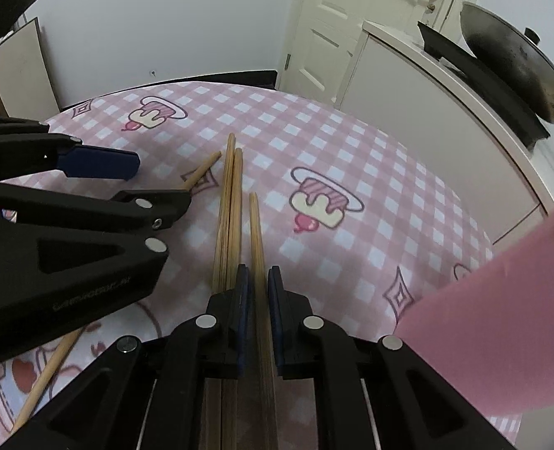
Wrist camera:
Depth reading at pixel (x=278, y=182), in centimetres?
16.5
Let me know whether pixel (x=95, y=356) is farther from the camera than 4 cm. Return a boolean.
True
Can you tell me whether pixel (x=125, y=122) or pixel (x=124, y=23) is closer to the camera?
pixel (x=125, y=122)
If I'm looking through this camera, how far away is pixel (x=301, y=136), in centimetres?
19.6
